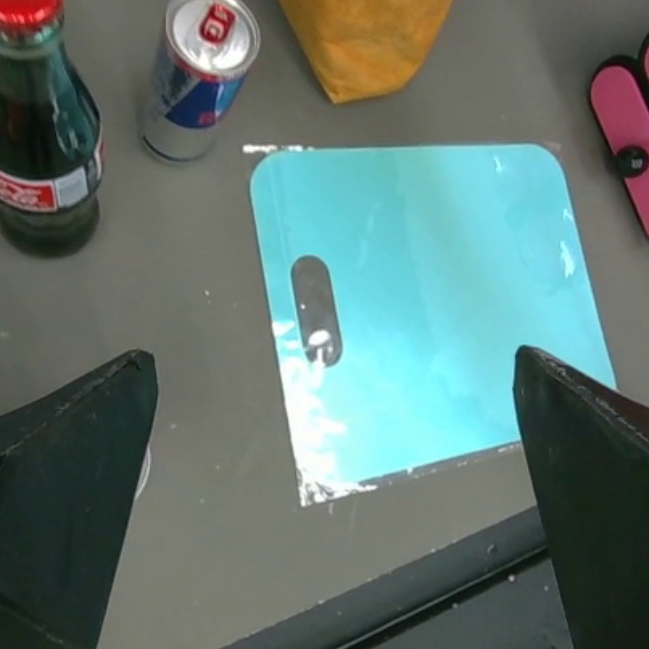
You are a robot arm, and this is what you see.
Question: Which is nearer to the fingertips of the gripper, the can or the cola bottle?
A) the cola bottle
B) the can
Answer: A) the cola bottle

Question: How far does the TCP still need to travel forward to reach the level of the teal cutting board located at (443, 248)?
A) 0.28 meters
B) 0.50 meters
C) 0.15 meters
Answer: A) 0.28 meters

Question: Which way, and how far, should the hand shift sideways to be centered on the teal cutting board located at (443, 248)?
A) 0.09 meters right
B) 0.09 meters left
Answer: A) 0.09 meters right

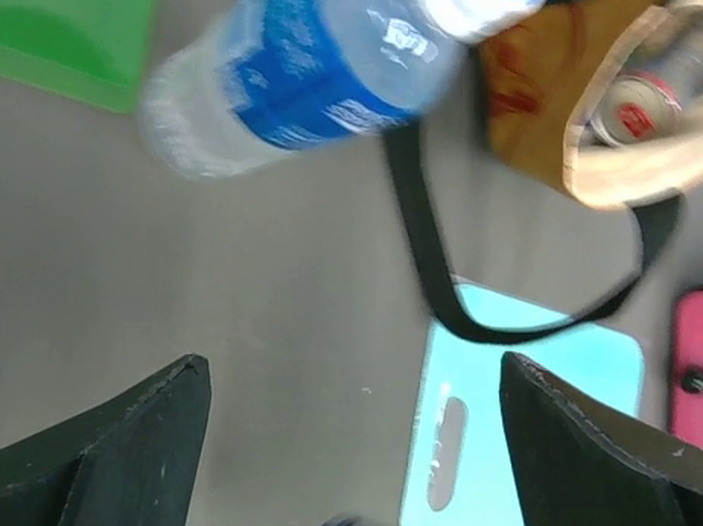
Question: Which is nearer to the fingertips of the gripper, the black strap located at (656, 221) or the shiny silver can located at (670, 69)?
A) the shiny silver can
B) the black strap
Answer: B) the black strap

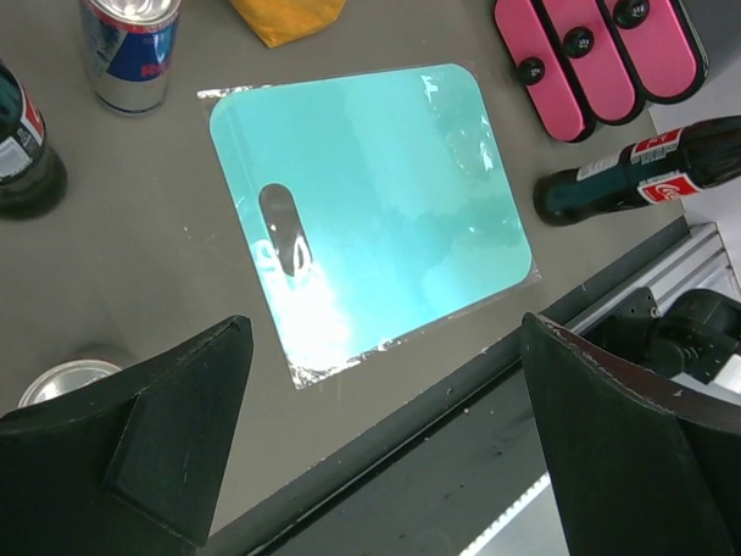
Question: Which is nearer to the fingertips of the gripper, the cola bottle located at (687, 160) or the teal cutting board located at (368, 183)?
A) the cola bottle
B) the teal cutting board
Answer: B) the teal cutting board

